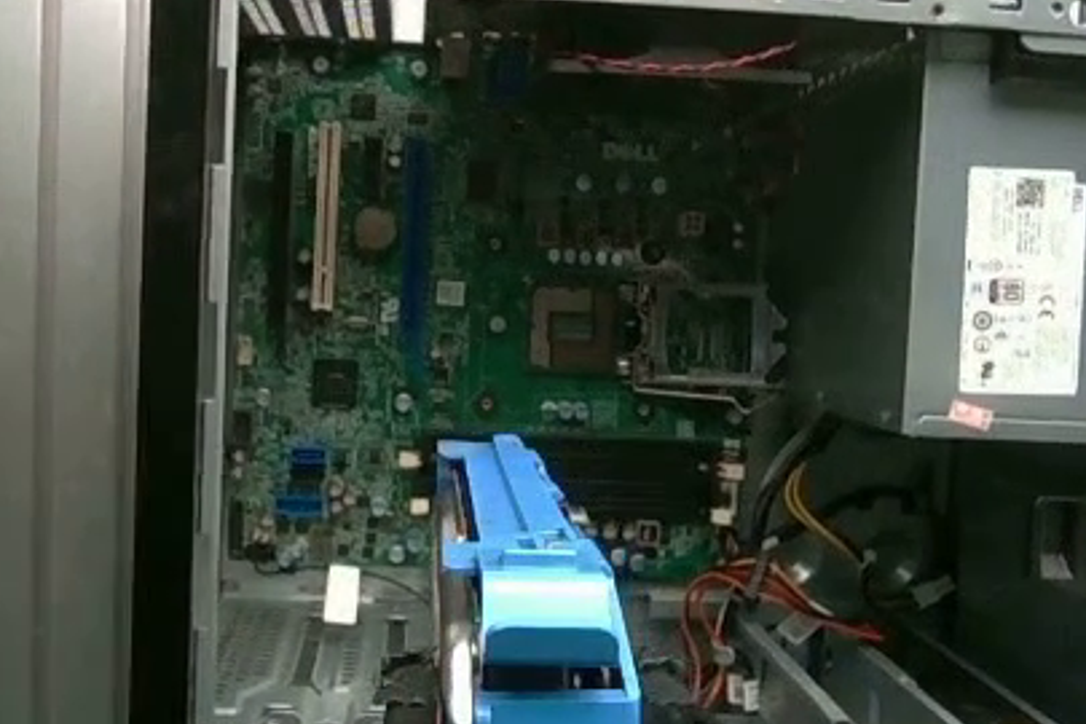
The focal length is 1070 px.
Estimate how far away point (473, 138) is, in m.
0.494
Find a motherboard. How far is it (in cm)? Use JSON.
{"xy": [489, 242], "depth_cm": 49.6}
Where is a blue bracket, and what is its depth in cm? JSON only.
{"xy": [561, 690], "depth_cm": 13.8}
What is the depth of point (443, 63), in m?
0.475
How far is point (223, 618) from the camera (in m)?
0.480
